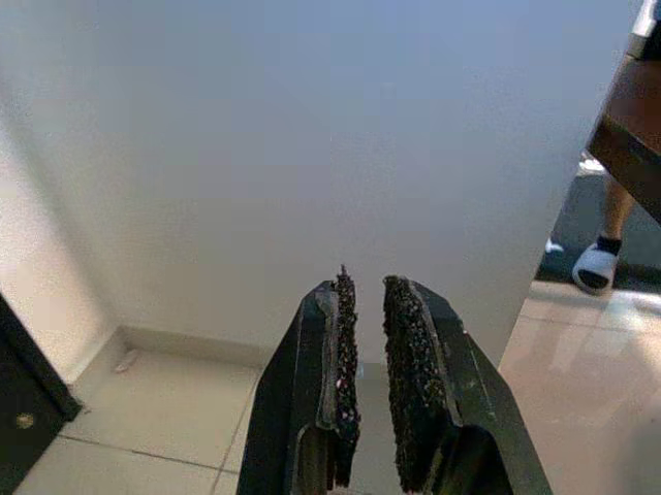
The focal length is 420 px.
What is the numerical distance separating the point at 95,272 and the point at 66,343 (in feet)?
0.521

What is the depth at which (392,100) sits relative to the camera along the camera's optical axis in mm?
594

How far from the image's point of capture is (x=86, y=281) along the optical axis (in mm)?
919

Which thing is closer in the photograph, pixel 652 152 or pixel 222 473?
pixel 652 152

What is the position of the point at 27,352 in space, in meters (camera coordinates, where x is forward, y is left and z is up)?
(0.795, 0.577, -0.210)

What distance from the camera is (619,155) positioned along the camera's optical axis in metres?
0.574

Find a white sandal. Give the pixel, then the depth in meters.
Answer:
(595,266), 1.173 meters

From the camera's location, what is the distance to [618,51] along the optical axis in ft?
1.709

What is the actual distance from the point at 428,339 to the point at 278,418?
0.032 meters

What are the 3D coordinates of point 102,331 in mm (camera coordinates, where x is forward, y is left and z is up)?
(973, 530, -209)

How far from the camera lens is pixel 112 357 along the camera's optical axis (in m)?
0.997

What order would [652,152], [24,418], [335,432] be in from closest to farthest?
1. [335,432]
2. [652,152]
3. [24,418]

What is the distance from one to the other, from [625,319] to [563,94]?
79.8 cm

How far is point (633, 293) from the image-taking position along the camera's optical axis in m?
1.147

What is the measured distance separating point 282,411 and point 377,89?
1.898ft

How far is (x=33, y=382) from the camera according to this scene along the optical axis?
0.819 m

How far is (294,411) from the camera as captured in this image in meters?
0.068

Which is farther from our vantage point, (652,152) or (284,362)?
(652,152)
